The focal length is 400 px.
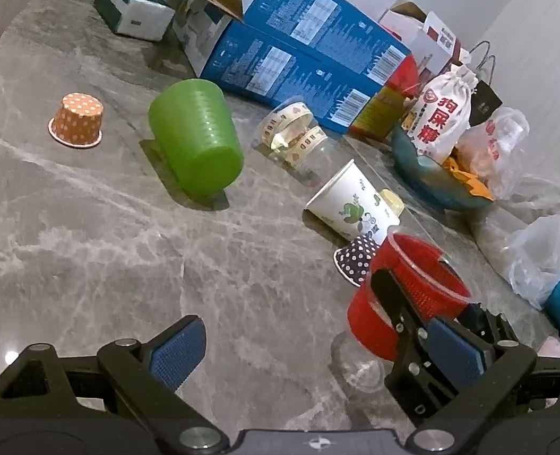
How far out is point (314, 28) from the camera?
525mm

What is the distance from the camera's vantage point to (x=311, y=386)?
0.243 m

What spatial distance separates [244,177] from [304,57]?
27.3 cm

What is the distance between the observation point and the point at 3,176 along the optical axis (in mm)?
222

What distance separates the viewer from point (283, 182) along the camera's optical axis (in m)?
0.437

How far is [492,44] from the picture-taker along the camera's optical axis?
1.013 meters

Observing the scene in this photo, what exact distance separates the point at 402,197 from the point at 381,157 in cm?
14.5

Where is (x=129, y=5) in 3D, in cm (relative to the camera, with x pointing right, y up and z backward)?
(-22.7, 32.3, -48.4)

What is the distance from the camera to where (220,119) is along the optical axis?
319 millimetres

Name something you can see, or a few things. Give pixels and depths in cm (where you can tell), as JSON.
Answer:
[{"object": "green cup", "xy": [197, 136], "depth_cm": 30.3}, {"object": "small dark dotted cup", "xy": [359, 257], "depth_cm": 35.5}, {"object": "orange dotted cup", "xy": [77, 120], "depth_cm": 27.6}, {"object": "white paper cup", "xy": [353, 202], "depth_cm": 37.6}, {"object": "bowl", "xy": [428, 173], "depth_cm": 64.0}, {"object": "clear printed cup", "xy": [292, 133]}]

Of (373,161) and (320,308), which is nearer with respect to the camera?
(320,308)

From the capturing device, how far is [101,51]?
441 millimetres

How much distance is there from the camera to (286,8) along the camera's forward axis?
48.3cm

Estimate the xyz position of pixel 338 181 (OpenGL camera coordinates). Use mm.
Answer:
(56, 44, -373)

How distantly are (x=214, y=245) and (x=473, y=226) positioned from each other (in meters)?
0.592

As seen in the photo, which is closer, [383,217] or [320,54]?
[383,217]

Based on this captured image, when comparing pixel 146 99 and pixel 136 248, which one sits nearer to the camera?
pixel 136 248

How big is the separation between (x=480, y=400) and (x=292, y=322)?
0.718ft
